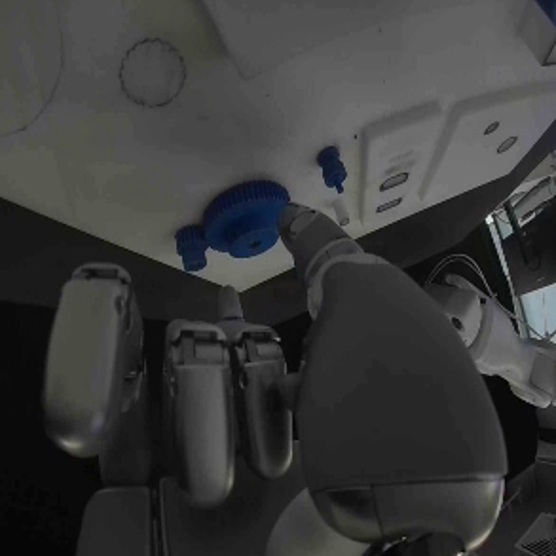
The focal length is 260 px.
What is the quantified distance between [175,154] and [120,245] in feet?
0.250

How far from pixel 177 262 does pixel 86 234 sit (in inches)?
3.16

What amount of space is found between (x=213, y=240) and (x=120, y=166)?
0.071 m

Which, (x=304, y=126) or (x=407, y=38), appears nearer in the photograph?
(x=407, y=38)

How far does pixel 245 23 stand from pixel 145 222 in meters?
0.114

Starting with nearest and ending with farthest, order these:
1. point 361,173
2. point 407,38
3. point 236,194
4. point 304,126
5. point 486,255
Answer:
point 407,38, point 304,126, point 236,194, point 361,173, point 486,255

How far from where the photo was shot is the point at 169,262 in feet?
0.642

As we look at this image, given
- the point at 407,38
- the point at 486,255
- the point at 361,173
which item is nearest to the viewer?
the point at 407,38

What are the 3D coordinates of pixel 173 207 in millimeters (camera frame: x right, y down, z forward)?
(-61, -33, 140)

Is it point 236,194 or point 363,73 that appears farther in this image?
point 236,194

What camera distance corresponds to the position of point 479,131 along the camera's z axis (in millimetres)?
140

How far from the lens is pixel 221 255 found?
0.723 feet

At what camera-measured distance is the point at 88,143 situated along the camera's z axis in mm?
82

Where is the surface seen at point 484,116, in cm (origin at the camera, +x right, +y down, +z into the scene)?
(13.9, -9.1, 12.6)

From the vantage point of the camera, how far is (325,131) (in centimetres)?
12.8

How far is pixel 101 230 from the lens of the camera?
0.131 meters

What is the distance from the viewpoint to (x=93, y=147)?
0.279 ft

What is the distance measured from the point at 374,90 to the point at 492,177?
0.791 ft

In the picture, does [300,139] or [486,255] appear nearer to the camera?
[300,139]

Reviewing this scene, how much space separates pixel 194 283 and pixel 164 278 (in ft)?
0.135

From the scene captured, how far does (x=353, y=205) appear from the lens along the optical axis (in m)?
0.211

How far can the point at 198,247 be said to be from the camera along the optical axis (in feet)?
0.537

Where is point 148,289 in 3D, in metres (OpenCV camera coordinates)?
(-0.125, 0.008, 0.230)
